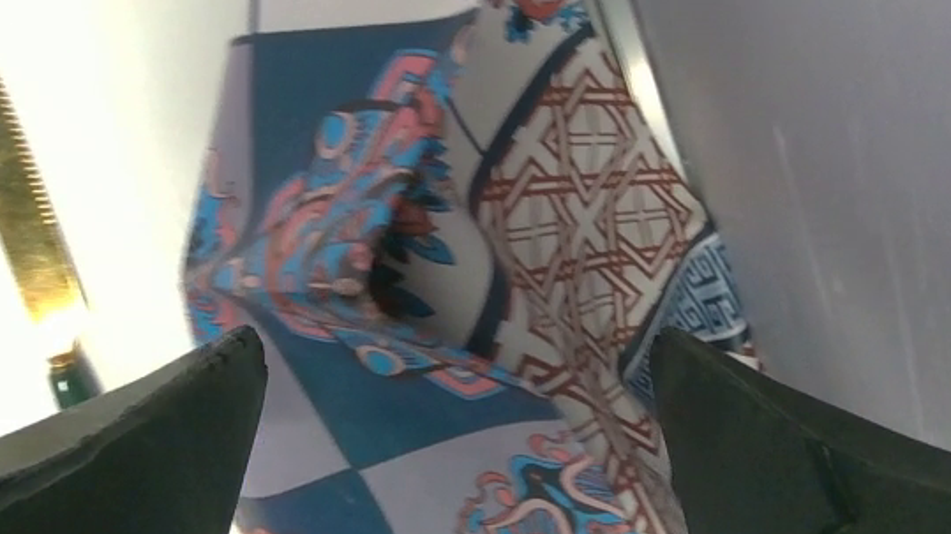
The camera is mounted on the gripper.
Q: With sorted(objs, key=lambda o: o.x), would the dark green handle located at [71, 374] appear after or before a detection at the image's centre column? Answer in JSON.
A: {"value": "before"}
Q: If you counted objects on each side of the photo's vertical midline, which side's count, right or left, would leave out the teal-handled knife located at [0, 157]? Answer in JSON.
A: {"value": "right"}
